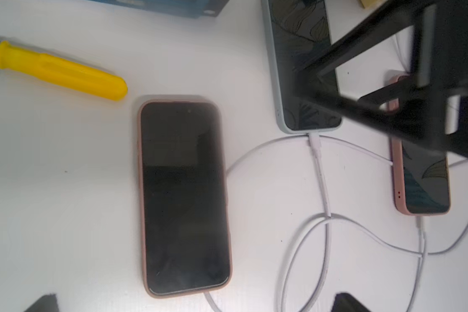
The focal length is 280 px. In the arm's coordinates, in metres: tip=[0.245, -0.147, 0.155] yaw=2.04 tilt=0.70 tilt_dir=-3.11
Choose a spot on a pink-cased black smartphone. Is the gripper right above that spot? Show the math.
Pink-cased black smartphone: pixel (184, 196)
Going straight down, the gripper lands at: (135, 239)
Error right in the image: about 0.039 m
Error up in the image: about 0.032 m
Image right, in the arm's axes = (cos(yaw), sin(yaw)) = (cos(2.04), sin(2.04)) = (-0.452, 0.892)
Image up, in the arm's axes = (-sin(yaw), cos(yaw)) = (-0.892, -0.452)
Move = error right * image right + error up * image up = 0.039 * (-0.452, 0.892) + 0.032 * (-0.892, -0.452) = (-0.046, 0.020) m
Target = tip + move = (0.245, -0.147) + (-0.046, 0.020) = (0.199, -0.127) m
Distance to move = sqrt((-0.046)^2 + 0.020^2) = 0.050 m
Lined up (within 0.02 m)? 0.050 >= 0.02, so no
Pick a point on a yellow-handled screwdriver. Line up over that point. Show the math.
Yellow-handled screwdriver: pixel (53, 69)
Going straight down, the gripper lands at: (135, 239)
Error right in the image: about -0.066 m
Error up in the image: about 0.121 m
Image right, in the arm's axes = (cos(yaw), sin(yaw)) = (cos(2.04), sin(2.04)) = (-0.452, 0.892)
Image up, in the arm's axes = (-sin(yaw), cos(yaw)) = (-0.892, -0.452)
Move = error right * image right + error up * image up = -0.066 * (-0.452, 0.892) + 0.121 * (-0.892, -0.452) = (-0.078, -0.114) m
Target = tip + move = (0.245, -0.147) + (-0.078, -0.114) = (0.167, -0.261) m
Distance to move = sqrt((-0.078)^2 + (-0.114)^2) = 0.138 m
Lined up before the move (within 0.02 m)? 0.138 >= 0.02, so no
